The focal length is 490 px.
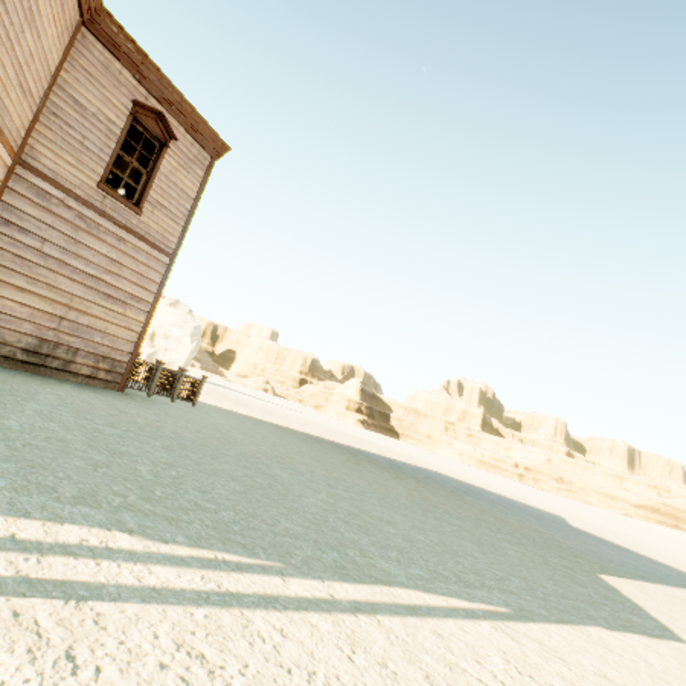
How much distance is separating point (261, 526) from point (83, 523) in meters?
1.72

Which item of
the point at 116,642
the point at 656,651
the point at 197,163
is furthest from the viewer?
the point at 197,163

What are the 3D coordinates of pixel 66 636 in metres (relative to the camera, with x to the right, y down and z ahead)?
(-1.13, 1.20, 2.01)

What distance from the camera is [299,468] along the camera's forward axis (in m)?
9.33

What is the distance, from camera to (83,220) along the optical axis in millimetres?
10271

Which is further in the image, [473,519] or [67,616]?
[473,519]

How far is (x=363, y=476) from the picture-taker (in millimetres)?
11796

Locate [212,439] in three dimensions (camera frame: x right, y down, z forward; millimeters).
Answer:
(-2470, 1838, 9280)

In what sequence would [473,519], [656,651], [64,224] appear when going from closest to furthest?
[656,651] < [64,224] < [473,519]

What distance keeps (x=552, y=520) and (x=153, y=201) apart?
17.7 meters

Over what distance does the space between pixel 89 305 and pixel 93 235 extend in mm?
1550

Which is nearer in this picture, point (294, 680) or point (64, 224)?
point (294, 680)

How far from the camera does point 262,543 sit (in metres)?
4.08

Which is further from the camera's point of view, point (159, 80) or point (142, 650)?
point (159, 80)

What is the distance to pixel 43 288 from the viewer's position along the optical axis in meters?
9.87

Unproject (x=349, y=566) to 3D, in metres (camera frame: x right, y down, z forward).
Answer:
(0.06, 1.95, 4.26)

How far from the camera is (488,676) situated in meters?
2.98

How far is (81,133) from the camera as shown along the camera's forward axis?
32.1 feet

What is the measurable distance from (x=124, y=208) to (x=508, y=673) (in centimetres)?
1125

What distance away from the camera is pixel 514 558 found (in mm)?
7430

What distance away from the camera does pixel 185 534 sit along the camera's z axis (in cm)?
367

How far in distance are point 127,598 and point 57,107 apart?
987 cm

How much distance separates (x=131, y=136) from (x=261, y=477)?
8.58 m
